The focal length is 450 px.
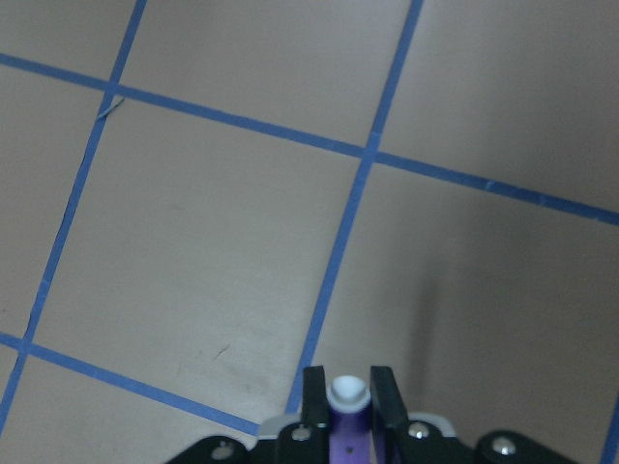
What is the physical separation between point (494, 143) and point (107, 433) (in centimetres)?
40.3

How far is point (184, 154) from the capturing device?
15.50 inches

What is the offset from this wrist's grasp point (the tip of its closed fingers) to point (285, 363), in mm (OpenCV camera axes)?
(-34, 49, 207)

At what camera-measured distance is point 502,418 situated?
34.5 cm

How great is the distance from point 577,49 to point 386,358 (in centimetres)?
29.5

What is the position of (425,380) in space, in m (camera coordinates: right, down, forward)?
(0.089, 0.116, 0.354)

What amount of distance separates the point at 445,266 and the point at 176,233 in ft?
0.746

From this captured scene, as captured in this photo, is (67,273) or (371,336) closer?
(371,336)

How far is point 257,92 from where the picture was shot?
0.391 metres

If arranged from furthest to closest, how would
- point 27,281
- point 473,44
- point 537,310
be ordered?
1. point 27,281
2. point 473,44
3. point 537,310

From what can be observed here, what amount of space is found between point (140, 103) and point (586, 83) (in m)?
0.378

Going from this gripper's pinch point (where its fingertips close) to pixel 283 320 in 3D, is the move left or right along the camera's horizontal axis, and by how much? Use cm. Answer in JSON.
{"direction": "left", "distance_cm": 3.6}

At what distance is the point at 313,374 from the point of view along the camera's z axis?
14.8cm

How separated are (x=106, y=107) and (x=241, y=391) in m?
0.278

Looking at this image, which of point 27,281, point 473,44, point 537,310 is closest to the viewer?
point 537,310

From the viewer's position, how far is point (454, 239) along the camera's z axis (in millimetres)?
362

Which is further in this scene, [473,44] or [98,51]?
[98,51]

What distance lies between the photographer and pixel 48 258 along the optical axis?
15.70 inches

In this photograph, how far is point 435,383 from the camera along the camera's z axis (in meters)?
0.353

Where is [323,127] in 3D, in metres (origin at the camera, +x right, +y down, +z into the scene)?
(0.010, -0.091, 0.382)

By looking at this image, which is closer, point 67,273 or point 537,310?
point 537,310

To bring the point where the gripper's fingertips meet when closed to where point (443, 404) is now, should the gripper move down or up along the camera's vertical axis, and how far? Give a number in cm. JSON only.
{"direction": "down", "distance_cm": 7.6}

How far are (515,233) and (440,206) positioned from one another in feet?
0.204

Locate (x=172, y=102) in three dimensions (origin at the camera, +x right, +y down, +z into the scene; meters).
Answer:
(-0.124, -0.117, 0.399)

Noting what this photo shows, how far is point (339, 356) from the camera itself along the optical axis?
0.363m

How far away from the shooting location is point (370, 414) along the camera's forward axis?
13.0 centimetres

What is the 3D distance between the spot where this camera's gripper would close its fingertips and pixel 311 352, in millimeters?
209
